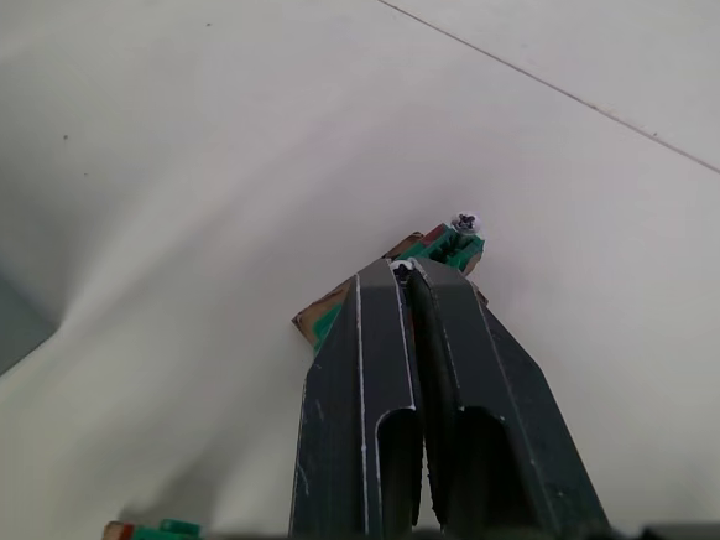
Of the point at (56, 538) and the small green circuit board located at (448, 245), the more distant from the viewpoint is the small green circuit board located at (448, 245).
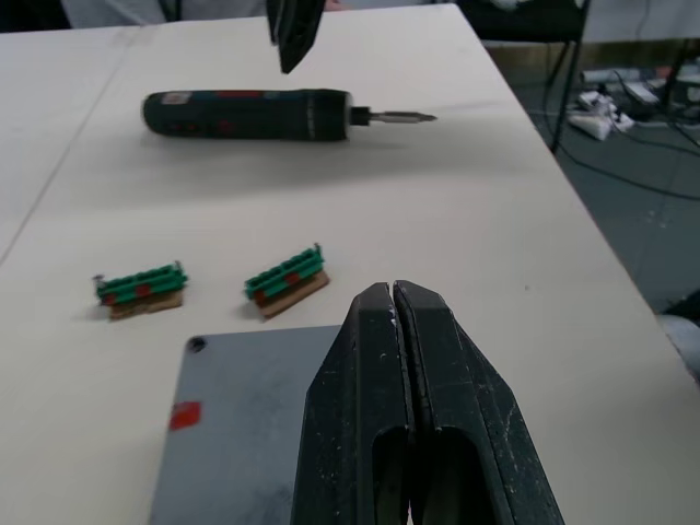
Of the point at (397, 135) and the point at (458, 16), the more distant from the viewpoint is the point at (458, 16).
